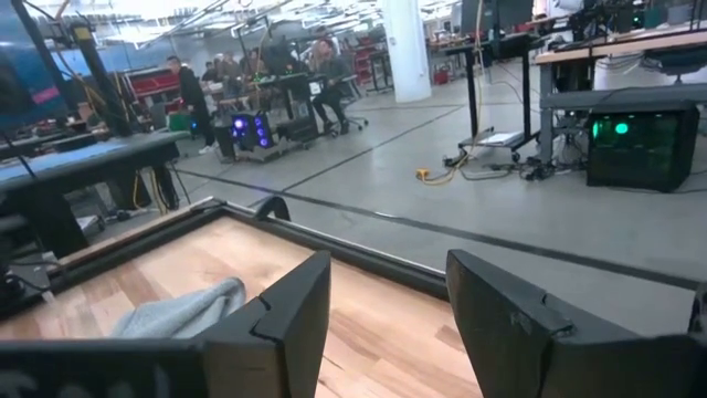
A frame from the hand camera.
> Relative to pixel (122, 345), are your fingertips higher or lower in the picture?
higher
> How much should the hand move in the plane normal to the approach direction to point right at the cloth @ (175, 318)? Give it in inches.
8.6 in left / 8.5 in down
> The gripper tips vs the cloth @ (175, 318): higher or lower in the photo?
higher
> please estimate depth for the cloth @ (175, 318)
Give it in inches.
16.1 in
